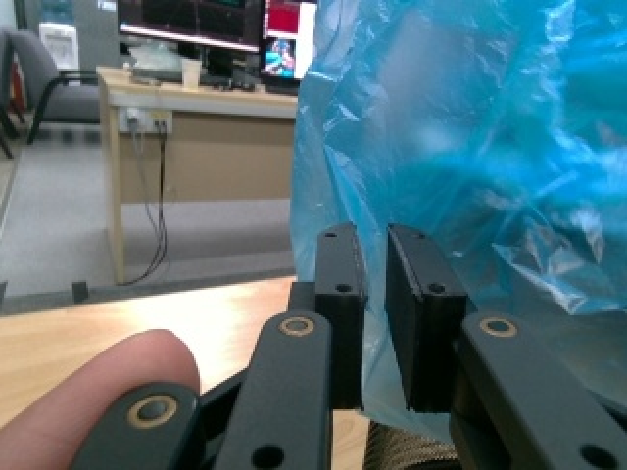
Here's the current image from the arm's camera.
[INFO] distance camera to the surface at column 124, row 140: 145 cm
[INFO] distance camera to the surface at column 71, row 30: 381 cm
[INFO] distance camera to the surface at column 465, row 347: 7 cm
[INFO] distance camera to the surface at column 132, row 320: 46 cm
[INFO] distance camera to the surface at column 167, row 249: 196 cm
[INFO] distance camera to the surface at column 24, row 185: 245 cm
